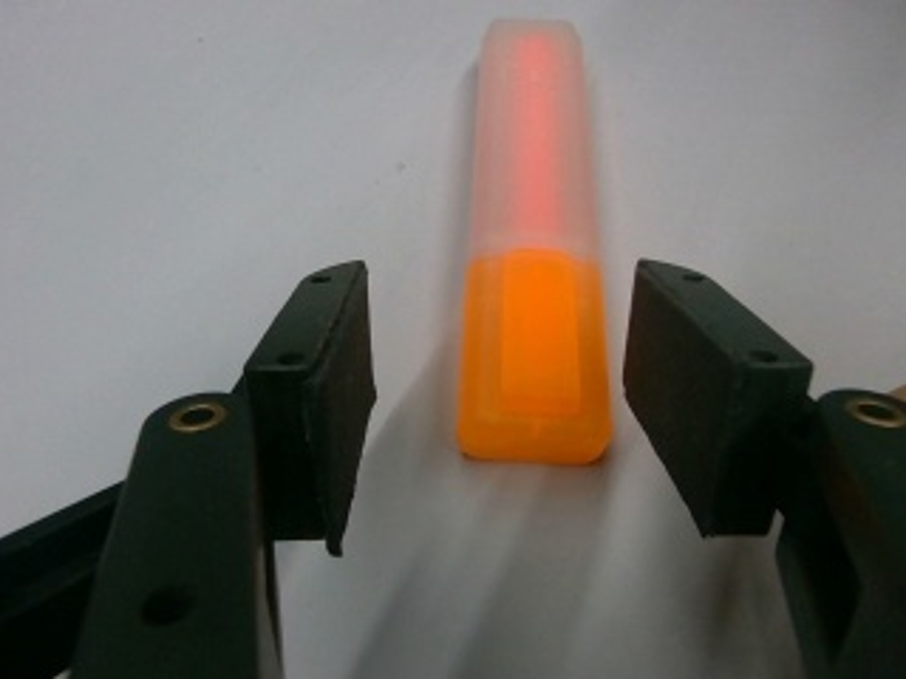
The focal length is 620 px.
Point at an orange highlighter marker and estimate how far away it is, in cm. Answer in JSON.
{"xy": [536, 417], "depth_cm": 10.2}
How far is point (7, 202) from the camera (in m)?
0.144
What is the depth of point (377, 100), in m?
0.163
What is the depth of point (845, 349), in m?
0.124
